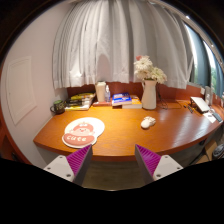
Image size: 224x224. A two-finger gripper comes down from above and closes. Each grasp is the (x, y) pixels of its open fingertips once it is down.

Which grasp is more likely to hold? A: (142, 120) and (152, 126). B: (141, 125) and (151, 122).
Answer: A

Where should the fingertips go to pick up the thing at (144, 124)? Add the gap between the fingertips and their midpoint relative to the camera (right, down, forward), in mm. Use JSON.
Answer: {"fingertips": [[141, 121], [152, 126]], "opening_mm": 75, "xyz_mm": [190, 67, 455]}

